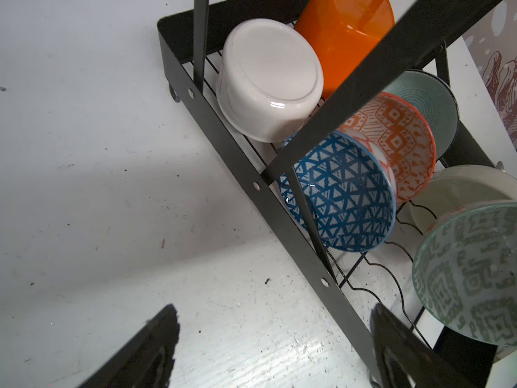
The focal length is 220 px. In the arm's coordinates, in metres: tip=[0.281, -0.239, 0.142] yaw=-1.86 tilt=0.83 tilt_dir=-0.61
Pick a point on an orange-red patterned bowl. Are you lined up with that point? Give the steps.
Orange-red patterned bowl: pixel (393, 124)
Where the gripper would land if it went straight down: (226, 287)
Offset right in the image: about 0.160 m
Offset up in the image: about 0.154 m
Image right, in the arm's axes = (cos(yaw), sin(yaw)) = (cos(-1.86), sin(-1.86)) = (-0.285, -0.958)
Image up, in the arm's axes = (-sin(yaw), cos(yaw)) = (0.958, -0.285)
Move = offset right * image right + offset up * image up = 0.160 * (-0.285, -0.958) + 0.154 * (0.958, -0.285) = (0.102, -0.197) m
Goal = tip + move = (0.281, -0.239) + (0.102, -0.197) = (0.383, -0.436) m
Distance to move = sqrt(0.102^2 + (-0.197)^2) = 0.222 m
Lined up (within 0.02 m)? 0.222 >= 0.02, so no
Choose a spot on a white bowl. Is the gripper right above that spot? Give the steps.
White bowl: pixel (270, 78)
Where the gripper would land if it went straight down: (226, 287)
Offset right in the image: about 0.018 m
Offset up in the image: about 0.169 m
Image right, in the arm's axes = (cos(yaw), sin(yaw)) = (cos(-1.86), sin(-1.86)) = (-0.285, -0.958)
Image up, in the arm's axes = (-sin(yaw), cos(yaw)) = (0.958, -0.285)
Move = offset right * image right + offset up * image up = 0.018 * (-0.285, -0.958) + 0.169 * (0.958, -0.285) = (0.157, -0.065) m
Goal = tip + move = (0.281, -0.239) + (0.157, -0.065) = (0.438, -0.304) m
Distance to move = sqrt(0.157^2 + (-0.065)^2) = 0.170 m
Lined up (within 0.02 m)? 0.170 >= 0.02, so no
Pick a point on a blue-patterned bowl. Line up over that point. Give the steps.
Blue-patterned bowl: pixel (343, 171)
Where the gripper would land if it went straight down: (226, 287)
Offset right in the image: about 0.080 m
Offset up in the image: about 0.089 m
Image right, in the arm's axes = (cos(yaw), sin(yaw)) = (cos(-1.86), sin(-1.86)) = (-0.285, -0.958)
Image up, in the arm's axes = (-sin(yaw), cos(yaw)) = (0.958, -0.285)
Move = offset right * image right + offset up * image up = 0.080 * (-0.285, -0.958) + 0.089 * (0.958, -0.285) = (0.062, -0.102) m
Goal = tip + move = (0.281, -0.239) + (0.062, -0.102) = (0.343, -0.341) m
Distance to move = sqrt(0.062^2 + (-0.102)^2) = 0.119 m
Lined up before moving (within 0.02 m)? 0.119 >= 0.02, so no
